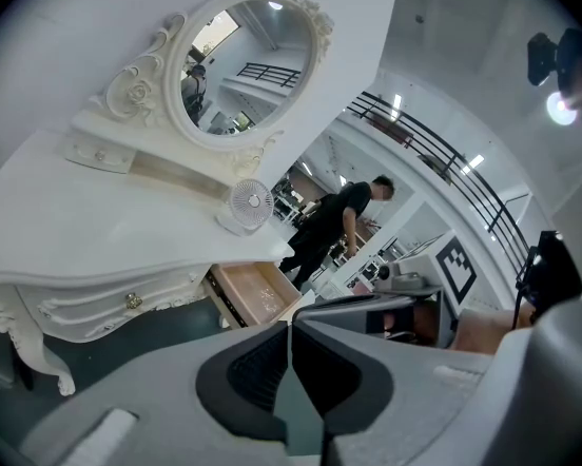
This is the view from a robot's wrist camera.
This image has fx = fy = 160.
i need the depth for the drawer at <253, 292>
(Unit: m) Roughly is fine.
0.56 metres
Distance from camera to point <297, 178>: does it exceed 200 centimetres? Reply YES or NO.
YES
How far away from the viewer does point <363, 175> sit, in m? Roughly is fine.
3.56 metres
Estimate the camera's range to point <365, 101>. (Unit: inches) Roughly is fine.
111 inches
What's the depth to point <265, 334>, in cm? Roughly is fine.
8 centimetres
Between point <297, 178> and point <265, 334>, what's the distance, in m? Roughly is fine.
5.09 metres
